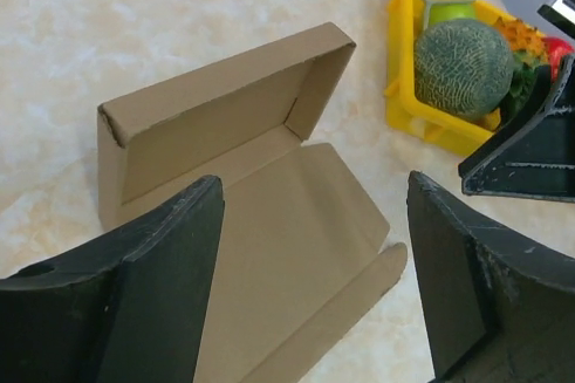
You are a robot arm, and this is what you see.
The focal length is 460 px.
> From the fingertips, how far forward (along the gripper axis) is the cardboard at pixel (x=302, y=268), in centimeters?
Roughly 8.2 cm ahead of the tips.
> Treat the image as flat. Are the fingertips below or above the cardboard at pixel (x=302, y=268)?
The fingertips appear above the cardboard at pixel (x=302, y=268) in the image.
